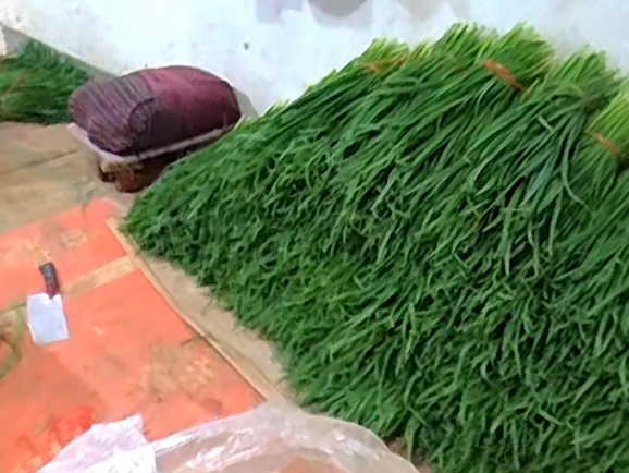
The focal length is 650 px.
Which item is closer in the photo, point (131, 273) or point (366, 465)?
point (366, 465)

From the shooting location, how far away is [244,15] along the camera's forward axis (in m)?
1.69

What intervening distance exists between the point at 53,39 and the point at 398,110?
174.2 cm

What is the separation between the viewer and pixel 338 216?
3.697ft

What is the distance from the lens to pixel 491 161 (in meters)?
0.95

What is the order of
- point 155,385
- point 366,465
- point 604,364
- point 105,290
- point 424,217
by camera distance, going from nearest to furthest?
point 366,465, point 604,364, point 424,217, point 155,385, point 105,290

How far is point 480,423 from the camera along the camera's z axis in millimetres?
990

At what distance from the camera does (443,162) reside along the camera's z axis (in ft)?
3.39

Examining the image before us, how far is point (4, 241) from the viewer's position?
59.71 inches

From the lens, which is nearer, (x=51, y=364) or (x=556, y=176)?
(x=556, y=176)

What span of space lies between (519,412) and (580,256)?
0.25 m

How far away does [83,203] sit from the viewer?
1703mm

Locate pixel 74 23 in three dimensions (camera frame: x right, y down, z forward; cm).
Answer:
(-83.9, -74.4, 226.8)

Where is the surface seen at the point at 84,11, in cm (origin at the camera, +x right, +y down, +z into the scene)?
(-77.8, -75.9, 219.2)

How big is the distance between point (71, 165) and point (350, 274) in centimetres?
126.6

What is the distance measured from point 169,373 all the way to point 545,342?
0.67 meters

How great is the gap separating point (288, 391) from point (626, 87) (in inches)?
29.71

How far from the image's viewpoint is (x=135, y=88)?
5.473 feet

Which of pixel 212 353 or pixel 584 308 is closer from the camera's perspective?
pixel 584 308

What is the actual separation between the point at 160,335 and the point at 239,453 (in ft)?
2.71

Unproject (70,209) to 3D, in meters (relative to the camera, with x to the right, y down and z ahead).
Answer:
(-0.614, -0.067, 1.630)

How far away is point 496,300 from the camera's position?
94.1 centimetres

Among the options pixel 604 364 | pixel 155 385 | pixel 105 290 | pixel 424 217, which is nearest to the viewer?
pixel 604 364
